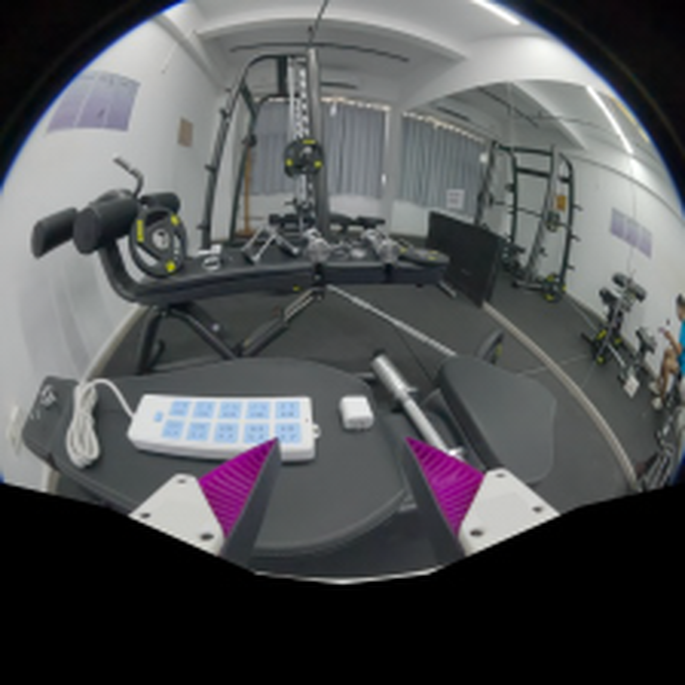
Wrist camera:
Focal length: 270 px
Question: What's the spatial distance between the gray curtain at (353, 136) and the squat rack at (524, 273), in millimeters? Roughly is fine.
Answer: 3399 mm.

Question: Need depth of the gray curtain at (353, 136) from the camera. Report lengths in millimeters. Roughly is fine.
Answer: 3405 mm.

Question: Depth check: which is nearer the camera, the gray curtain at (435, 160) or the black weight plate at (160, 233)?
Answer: The black weight plate.

